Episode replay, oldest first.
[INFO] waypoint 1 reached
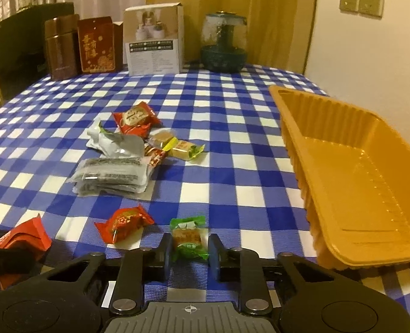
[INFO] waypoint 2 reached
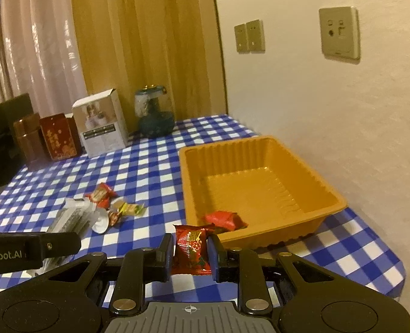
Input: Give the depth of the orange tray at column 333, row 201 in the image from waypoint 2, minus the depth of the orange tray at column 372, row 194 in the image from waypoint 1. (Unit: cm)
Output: 4.5 centimetres
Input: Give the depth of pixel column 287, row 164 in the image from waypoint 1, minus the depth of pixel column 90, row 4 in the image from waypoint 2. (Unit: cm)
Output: -29.3 centimetres
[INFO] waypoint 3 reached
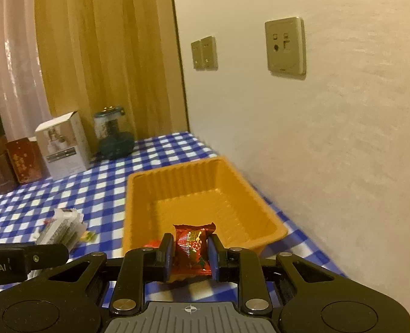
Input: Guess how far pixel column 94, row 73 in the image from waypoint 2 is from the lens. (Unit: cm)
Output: 67.7 centimetres
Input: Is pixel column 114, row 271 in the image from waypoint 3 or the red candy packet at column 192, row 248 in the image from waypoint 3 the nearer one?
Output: Pixel column 114, row 271 in the image from waypoint 3
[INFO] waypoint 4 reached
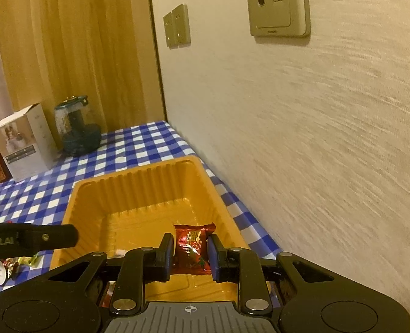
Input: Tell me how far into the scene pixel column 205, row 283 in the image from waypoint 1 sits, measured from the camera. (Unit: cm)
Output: 14.6 centimetres
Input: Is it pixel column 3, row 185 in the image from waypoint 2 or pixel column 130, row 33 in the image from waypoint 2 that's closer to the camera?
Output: Pixel column 130, row 33 in the image from waypoint 2
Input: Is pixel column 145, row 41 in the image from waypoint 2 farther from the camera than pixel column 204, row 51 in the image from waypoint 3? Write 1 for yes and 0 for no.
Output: 1
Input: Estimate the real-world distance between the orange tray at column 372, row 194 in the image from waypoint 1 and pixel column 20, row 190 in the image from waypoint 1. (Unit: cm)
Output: 43.6 centimetres
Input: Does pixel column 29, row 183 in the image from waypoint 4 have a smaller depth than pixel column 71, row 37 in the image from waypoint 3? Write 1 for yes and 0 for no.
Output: 1
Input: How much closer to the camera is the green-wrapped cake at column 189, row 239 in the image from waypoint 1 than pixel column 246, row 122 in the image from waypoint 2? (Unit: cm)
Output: 59.4 centimetres
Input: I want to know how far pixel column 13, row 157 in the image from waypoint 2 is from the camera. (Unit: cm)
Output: 76.5 centimetres
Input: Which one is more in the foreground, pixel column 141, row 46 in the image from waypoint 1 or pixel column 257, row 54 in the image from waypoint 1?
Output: Pixel column 141, row 46 in the image from waypoint 1
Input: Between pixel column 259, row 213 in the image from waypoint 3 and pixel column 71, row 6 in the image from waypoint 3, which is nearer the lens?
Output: Pixel column 259, row 213 in the image from waypoint 3
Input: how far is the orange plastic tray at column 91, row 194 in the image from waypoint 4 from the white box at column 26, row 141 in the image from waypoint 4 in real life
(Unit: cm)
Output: 34.1 centimetres
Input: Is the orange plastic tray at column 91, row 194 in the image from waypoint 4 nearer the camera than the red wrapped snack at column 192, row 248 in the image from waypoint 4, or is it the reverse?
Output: The red wrapped snack
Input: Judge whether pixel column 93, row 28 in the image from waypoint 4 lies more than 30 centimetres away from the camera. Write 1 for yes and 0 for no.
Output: 1
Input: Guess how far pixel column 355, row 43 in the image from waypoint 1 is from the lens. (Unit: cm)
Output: 38.3 centimetres
